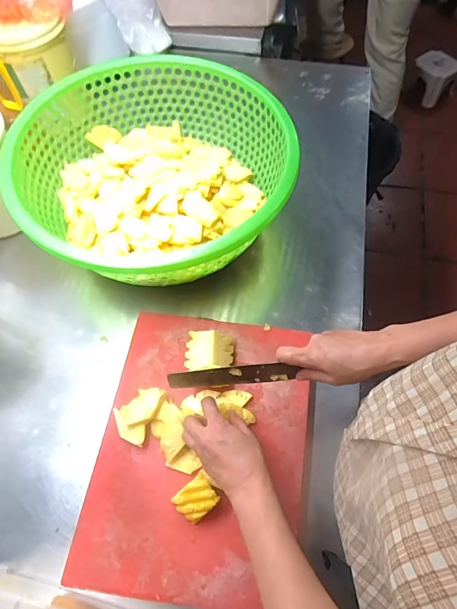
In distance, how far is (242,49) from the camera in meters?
1.02

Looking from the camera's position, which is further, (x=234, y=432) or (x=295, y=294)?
(x=295, y=294)

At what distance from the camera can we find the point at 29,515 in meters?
0.52

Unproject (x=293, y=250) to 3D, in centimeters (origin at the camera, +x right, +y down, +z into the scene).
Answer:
(12.7, -10.0, 73.3)

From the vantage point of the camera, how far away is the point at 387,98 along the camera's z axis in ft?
5.51

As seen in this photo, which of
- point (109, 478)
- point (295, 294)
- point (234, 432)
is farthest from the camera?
point (295, 294)

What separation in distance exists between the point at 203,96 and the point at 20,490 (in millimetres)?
755

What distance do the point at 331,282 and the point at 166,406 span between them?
0.37 m

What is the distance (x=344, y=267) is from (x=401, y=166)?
1476 mm

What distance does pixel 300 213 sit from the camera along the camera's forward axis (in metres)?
0.77

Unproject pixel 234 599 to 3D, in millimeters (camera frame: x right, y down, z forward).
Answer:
(7, 374, 437)

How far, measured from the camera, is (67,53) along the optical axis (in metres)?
0.81

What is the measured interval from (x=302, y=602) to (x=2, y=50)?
0.94 m

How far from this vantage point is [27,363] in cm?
62.2

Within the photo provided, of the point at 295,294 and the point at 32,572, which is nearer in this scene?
the point at 32,572

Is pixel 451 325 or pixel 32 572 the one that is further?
pixel 32 572

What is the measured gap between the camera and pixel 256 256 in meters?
0.77

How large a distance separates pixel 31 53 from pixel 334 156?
60.9 centimetres

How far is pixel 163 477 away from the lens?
515 mm

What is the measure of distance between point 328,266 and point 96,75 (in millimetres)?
539

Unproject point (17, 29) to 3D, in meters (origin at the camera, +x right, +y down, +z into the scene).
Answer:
(-0.383, -0.496, 0.754)

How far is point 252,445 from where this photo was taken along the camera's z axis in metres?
0.45

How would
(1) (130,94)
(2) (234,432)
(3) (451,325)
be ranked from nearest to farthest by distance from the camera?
(3) (451,325) → (2) (234,432) → (1) (130,94)
